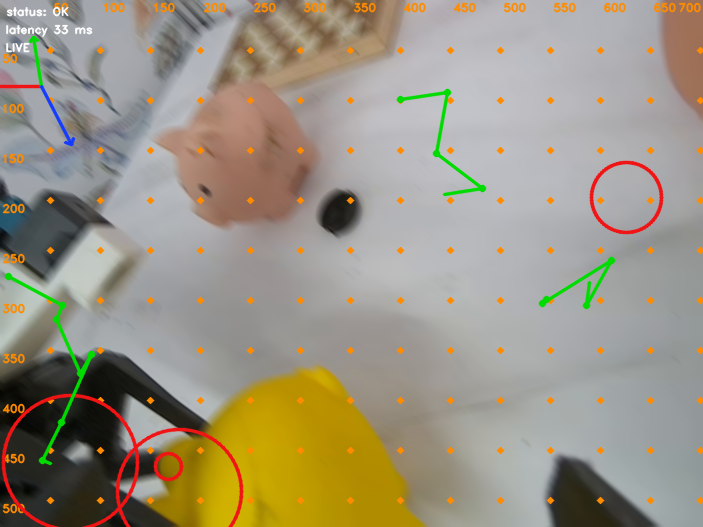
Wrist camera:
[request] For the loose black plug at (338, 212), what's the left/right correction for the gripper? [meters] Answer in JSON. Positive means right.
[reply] {"right_m": 0.010}
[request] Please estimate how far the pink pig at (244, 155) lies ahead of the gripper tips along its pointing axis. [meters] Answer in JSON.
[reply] {"result_m": 0.286}
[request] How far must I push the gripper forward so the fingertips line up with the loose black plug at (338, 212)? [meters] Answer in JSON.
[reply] {"result_m": 0.278}
